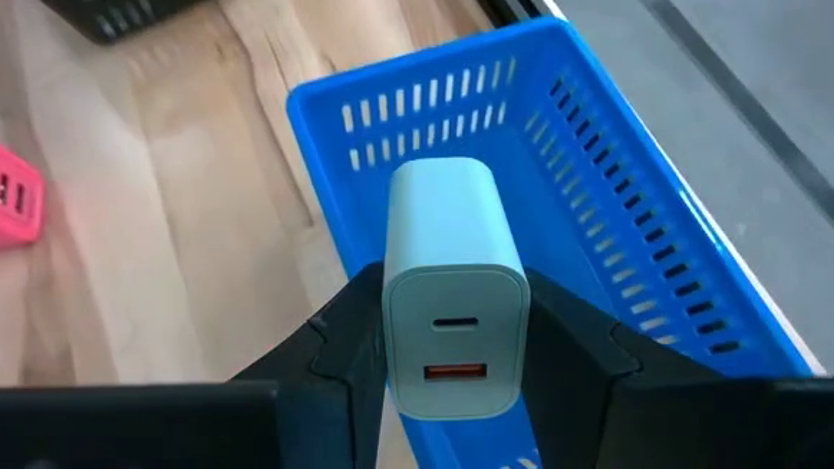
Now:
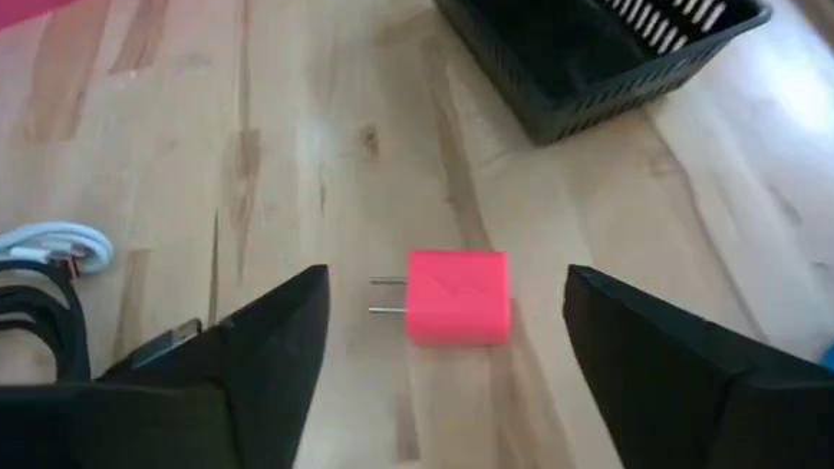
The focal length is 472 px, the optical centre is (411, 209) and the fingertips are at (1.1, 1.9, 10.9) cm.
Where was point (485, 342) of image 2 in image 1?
[2, 242]
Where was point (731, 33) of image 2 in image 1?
out of view
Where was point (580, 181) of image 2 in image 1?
[147, 76]
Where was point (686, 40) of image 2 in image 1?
out of view
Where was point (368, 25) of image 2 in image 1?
out of view
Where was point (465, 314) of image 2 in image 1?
out of view
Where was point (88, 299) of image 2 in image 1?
out of view
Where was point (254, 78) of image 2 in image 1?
out of view
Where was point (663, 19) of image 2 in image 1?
out of view
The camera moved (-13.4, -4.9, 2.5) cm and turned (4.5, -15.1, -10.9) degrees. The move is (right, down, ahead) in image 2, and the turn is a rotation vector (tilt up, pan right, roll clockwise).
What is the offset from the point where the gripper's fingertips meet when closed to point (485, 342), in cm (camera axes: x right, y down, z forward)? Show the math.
Match in image 1: (2, 242)
Lens distortion: small
Without the rotation = (2, 242) rotated by (-4.5, 15.1, 10.9) degrees = (179, 216)
Shift in x = 179 - 485 = -306 px
Pixels from centre = 179 - 411 = -232 px
Depth = (focal length * move right - pixels from centre * move ahead) / shift = (472 * (-13.4) - (-232) * 2.5) / (-306) = (-6324.8 - (-580)) / (-306) = -5744.8 / (-306) = 18.8 cm
Right of the camera = (x - centre x) * depth / focal length = (485 - 411) * 18.8 / 472 = 2.9 cm
Down from the camera = (y - centre y) * depth / focal length = (342 - 209) * 18.8 / 472 = 5.3 cm
Offset = (right, down, depth) - fingertips = (2.9, 5.3, 18.8) - (1.1, 1.9, 10.9) = (1.8, 3.4, 7.9) cm
Would closing now pinch that exact spot? no
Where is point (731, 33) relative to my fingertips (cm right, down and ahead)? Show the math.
Match in image 1: out of view, so can't triangulate
Depth by eye: about 19.5 cm
Right of the camera: about 13.5 cm
Down from the camera: about -7.4 cm
Offset = (right, down, depth) - fingertips = (13.5, -7.4, 19.5) - (1.1, 1.9, 10.9) = (12.4, -9.3, 8.6) cm
Would closing now pinch that exact spot? no
